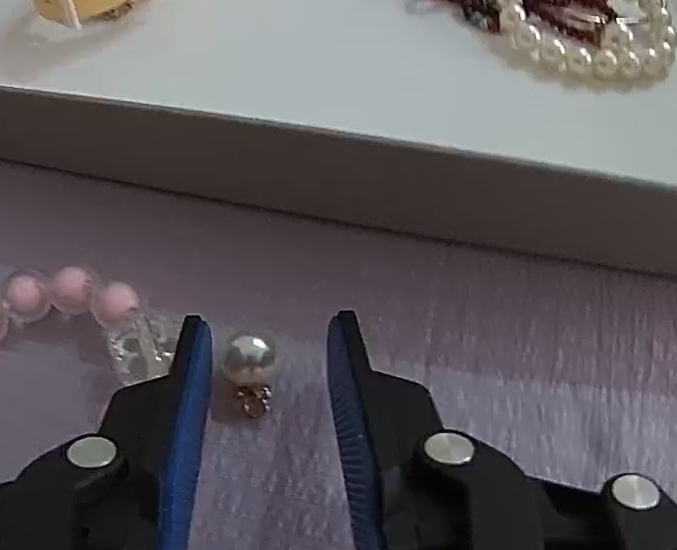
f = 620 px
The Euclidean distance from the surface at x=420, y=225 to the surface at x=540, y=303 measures four centimetres.
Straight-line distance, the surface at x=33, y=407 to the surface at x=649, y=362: fourteen centimetres.
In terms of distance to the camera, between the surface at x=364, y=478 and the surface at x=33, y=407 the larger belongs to the surface at x=33, y=407.
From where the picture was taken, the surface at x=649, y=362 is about fourteen centimetres away.
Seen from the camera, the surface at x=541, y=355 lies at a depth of fourteen centimetres.
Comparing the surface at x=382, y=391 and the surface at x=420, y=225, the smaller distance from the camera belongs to the surface at x=382, y=391.
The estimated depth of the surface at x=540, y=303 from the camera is fifteen centimetres.
